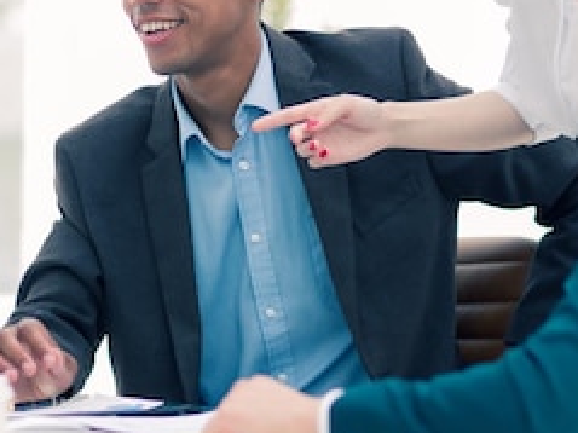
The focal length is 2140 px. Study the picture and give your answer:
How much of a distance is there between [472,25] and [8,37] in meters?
2.02

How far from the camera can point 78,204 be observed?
2995mm

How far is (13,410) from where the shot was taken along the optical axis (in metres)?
2.52

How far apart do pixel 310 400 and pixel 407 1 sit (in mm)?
6602

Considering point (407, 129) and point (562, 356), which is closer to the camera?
point (562, 356)

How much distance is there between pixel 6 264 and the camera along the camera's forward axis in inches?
297

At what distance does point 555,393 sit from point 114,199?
127cm

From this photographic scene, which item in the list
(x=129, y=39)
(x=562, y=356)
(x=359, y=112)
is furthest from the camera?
(x=129, y=39)

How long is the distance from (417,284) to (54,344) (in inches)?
20.6

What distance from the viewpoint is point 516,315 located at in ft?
9.31

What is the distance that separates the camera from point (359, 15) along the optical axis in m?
8.31

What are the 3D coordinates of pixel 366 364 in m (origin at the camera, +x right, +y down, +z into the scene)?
(0.10, 0.20, 2.86)

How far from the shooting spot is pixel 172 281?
2.89 meters

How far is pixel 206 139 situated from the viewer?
301 cm

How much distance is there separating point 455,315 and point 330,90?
364 mm

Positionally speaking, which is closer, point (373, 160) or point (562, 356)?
point (562, 356)

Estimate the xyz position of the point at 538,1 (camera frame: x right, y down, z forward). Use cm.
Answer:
(33, -28, 285)

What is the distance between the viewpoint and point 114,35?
7706 millimetres

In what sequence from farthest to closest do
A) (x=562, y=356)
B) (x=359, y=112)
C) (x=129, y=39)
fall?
(x=129, y=39) > (x=359, y=112) > (x=562, y=356)

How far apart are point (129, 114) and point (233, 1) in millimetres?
219

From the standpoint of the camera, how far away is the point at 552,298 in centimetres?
279

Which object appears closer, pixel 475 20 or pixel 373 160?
pixel 373 160

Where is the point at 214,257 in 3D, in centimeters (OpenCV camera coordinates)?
(-10, 6, 294)
